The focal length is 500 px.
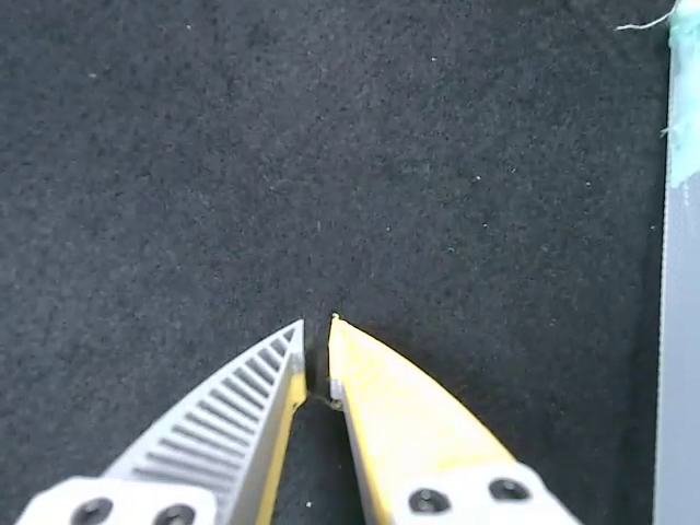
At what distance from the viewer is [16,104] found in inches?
5.76

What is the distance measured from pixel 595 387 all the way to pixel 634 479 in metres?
0.03

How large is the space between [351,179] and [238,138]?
0.115ft

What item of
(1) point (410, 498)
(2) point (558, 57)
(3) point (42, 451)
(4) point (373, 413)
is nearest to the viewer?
(1) point (410, 498)

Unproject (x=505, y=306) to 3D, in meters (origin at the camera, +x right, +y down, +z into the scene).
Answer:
(0.048, 0.014, 0.141)

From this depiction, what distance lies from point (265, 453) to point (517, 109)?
121 mm

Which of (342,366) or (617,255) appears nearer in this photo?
(342,366)

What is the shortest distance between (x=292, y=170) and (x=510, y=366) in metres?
0.08

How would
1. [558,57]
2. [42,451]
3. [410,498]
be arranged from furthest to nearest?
1. [558,57]
2. [42,451]
3. [410,498]

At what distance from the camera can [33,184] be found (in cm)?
14.2

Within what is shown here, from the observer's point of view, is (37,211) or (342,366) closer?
(342,366)

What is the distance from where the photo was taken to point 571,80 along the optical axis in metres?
0.15

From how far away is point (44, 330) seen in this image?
0.14 m

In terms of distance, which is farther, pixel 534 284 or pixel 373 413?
pixel 534 284

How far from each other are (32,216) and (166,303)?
0.151 feet

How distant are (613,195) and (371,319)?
0.268ft

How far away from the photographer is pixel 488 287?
14.2 centimetres

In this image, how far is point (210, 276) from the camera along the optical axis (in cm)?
13.9

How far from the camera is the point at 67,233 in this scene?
0.459ft

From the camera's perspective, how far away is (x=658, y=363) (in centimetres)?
13.8

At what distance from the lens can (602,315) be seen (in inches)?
5.57

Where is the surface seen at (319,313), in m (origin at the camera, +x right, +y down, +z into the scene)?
(-0.005, 0.016, 0.137)

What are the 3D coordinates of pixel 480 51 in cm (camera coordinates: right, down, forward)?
(4.4, -6.2, 15.3)
